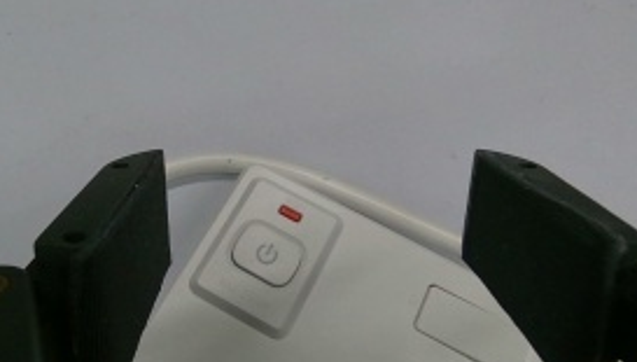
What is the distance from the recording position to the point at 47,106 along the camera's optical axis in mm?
178

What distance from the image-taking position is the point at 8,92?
0.18 meters

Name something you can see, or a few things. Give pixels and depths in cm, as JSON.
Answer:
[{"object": "power button", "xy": [267, 258], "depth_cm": 13.7}]

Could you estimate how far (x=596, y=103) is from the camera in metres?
0.21

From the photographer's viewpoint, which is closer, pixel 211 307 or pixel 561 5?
pixel 211 307

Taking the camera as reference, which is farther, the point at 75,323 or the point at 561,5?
the point at 561,5

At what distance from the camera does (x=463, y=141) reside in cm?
19.5

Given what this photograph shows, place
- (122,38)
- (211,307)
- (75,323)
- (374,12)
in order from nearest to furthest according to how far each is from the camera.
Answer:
(75,323)
(211,307)
(122,38)
(374,12)

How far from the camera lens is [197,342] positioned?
0.421ft

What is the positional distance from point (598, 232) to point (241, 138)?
12.9 cm

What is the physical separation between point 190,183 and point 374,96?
0.08 metres

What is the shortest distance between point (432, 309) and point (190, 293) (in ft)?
0.21

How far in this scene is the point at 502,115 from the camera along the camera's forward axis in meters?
0.20

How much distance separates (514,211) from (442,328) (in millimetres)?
57

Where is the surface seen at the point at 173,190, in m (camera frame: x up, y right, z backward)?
(-0.003, -0.050, -0.170)

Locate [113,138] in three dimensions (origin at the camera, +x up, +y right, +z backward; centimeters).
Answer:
(1.5, -7.3, -17.6)

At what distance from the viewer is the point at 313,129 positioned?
0.617ft

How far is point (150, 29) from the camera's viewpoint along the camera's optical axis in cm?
19.8
